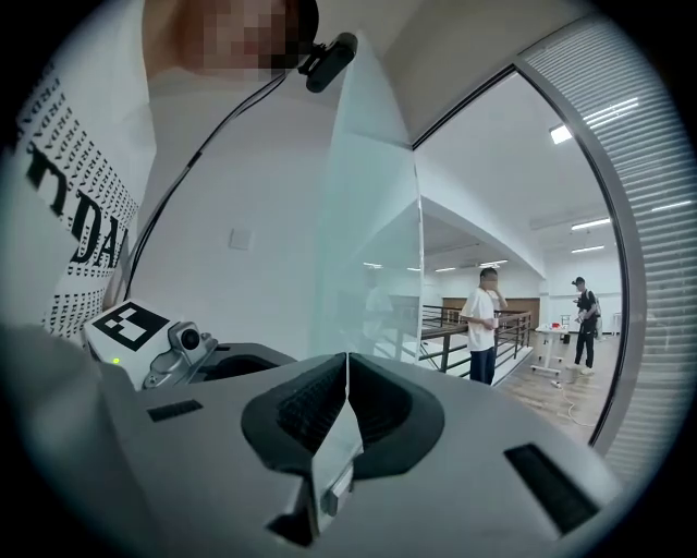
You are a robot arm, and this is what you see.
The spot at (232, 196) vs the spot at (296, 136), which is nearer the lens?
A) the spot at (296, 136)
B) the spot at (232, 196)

B

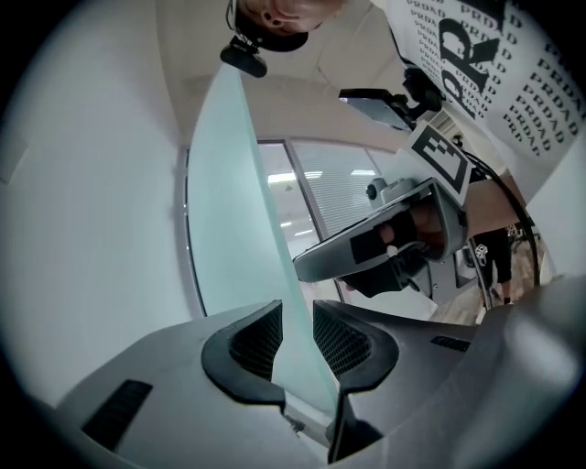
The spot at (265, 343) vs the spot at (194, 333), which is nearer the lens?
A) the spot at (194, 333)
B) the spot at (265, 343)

A

